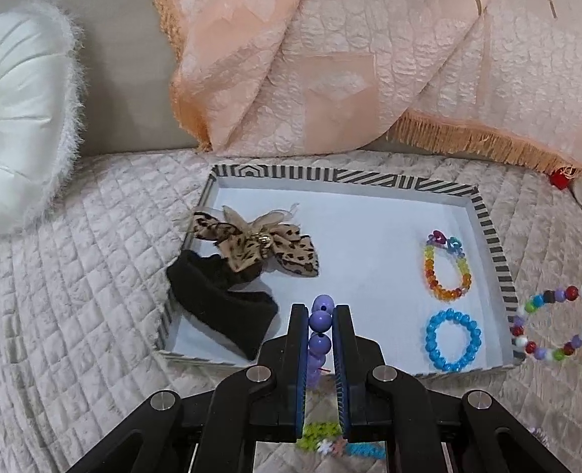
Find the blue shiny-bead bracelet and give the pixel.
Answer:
[452, 340]

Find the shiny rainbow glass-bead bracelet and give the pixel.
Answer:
[446,268]

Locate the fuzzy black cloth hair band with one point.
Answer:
[222,300]

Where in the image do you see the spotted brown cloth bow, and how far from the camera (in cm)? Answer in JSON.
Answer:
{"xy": [257, 245], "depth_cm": 24.4}

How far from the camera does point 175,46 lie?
344 mm

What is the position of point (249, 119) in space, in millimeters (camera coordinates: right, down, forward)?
(-59, -160, 402)

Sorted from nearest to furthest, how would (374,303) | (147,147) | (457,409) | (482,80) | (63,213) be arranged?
1. (457,409)
2. (374,303)
3. (482,80)
4. (63,213)
5. (147,147)

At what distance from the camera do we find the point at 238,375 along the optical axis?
3.11 inches

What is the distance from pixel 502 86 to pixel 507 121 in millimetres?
62

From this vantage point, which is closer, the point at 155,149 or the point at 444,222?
the point at 444,222

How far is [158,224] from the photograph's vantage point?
35.5 cm

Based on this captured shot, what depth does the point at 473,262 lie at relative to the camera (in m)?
0.308

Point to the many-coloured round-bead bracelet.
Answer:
(553, 320)

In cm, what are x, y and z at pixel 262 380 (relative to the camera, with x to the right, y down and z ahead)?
(-0.8, 3.8, 7.6)

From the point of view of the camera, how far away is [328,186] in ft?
1.201

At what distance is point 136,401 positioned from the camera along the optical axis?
228mm

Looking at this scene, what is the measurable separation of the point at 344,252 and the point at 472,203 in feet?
0.592

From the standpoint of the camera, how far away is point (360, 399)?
0.070 m

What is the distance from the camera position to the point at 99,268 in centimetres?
31.9

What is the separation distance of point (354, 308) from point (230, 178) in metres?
0.212

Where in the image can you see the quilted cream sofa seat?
[46,315]

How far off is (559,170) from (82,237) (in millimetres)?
813
